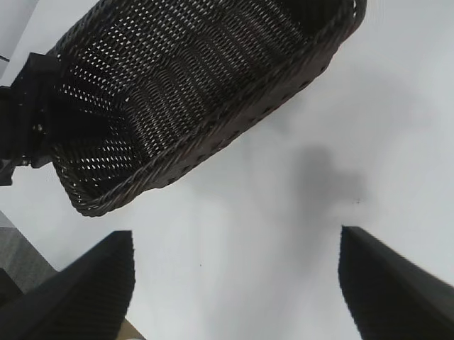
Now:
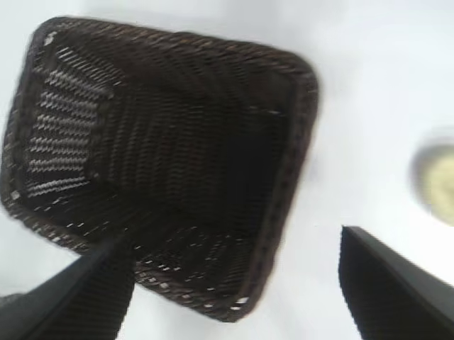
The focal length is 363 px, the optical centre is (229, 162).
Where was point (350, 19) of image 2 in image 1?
out of view
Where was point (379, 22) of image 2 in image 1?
out of view
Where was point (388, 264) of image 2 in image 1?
on the gripper
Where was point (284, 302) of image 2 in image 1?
out of view
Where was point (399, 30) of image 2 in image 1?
out of view
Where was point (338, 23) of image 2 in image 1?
out of view
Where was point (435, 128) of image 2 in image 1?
out of view
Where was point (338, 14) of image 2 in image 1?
out of view
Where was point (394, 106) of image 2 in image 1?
out of view
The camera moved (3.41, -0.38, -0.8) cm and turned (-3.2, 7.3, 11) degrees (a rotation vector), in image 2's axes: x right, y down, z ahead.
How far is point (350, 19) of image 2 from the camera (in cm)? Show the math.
Same point in image 1: out of view, so can't triangulate
Depth ≈ 34.4 cm
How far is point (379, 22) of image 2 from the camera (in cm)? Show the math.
Same point in image 1: out of view, so can't triangulate
Depth ≈ 33.4 cm
